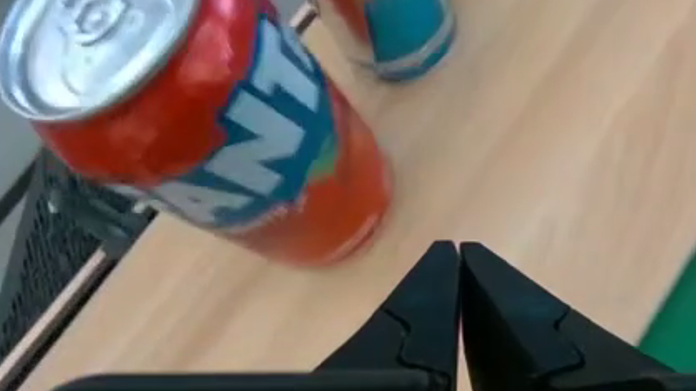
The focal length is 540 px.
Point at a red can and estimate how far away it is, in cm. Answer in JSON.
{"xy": [201, 117], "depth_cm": 12.6}
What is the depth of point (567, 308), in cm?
7.5
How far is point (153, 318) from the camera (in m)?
0.231
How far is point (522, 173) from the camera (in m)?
0.209
